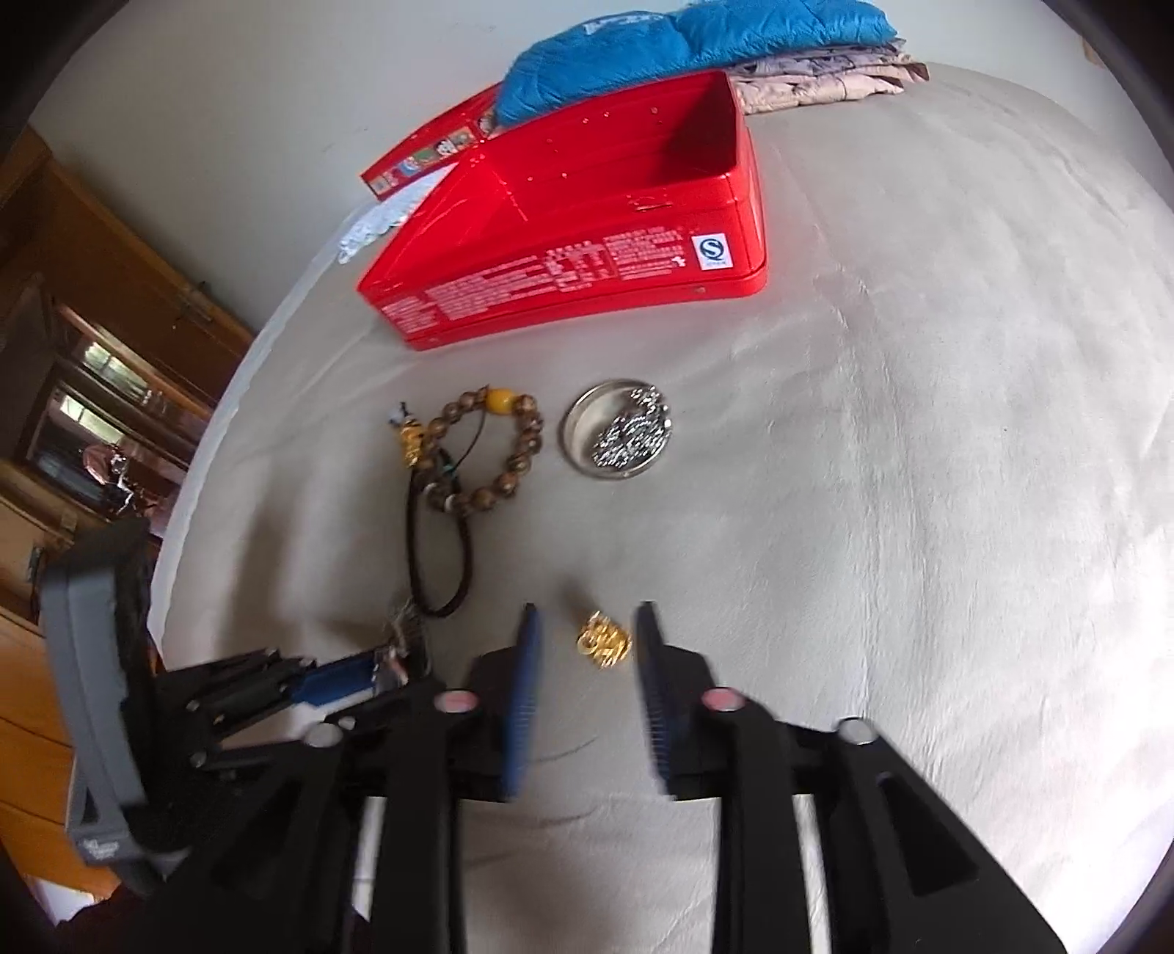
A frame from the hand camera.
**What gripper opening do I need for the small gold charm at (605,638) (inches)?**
0.8 inches

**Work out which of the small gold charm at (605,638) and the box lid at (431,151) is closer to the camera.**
The small gold charm

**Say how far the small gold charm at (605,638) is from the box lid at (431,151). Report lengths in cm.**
66.4 centimeters

